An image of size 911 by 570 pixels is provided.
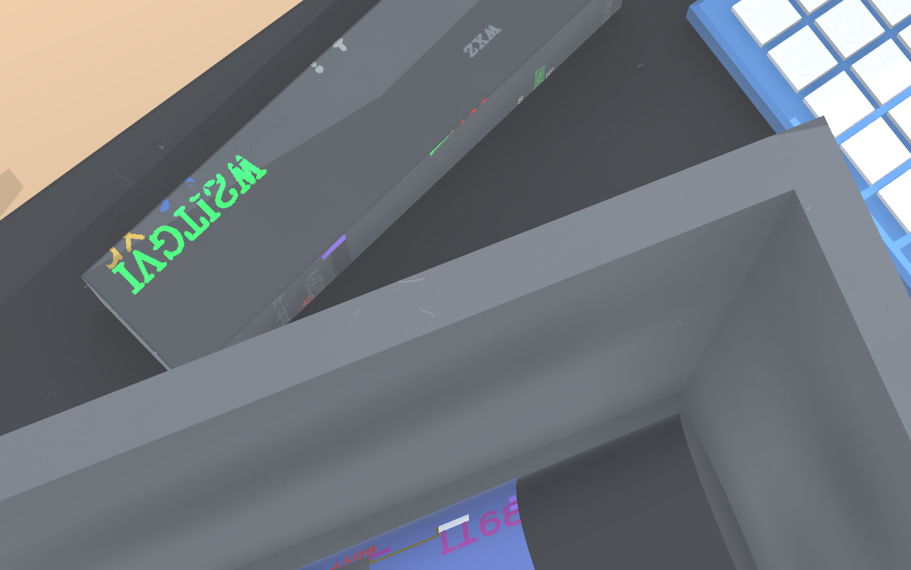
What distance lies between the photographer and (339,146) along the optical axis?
1.920 feet

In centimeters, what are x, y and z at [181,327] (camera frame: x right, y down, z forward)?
(-8.2, 1.3, 57.2)

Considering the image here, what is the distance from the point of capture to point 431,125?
0.587 m

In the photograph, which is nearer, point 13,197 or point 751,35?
point 751,35

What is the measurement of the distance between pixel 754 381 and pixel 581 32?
0.549 feet

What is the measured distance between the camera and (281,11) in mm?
1146

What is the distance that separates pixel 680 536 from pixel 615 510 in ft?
0.050

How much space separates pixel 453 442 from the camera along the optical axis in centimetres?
52.4

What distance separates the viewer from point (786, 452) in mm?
488

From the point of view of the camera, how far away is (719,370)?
53.1cm

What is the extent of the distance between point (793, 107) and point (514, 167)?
0.091 meters

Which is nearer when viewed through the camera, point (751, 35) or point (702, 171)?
point (702, 171)

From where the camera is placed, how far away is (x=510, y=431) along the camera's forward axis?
1.784 ft

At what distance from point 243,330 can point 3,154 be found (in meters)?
0.519

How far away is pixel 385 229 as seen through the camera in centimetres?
61.4

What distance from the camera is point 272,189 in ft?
1.910

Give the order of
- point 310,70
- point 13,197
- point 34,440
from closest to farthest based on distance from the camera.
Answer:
1. point 34,440
2. point 310,70
3. point 13,197

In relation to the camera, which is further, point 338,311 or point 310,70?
point 310,70

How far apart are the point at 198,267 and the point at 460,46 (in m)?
0.106

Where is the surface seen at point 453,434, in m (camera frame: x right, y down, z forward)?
(0.000, 0.040, 0.510)

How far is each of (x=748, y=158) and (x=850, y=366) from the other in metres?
0.049

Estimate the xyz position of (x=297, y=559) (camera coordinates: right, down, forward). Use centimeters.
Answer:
(-4.9, 8.4, 58.8)

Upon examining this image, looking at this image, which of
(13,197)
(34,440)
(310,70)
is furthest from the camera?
(13,197)
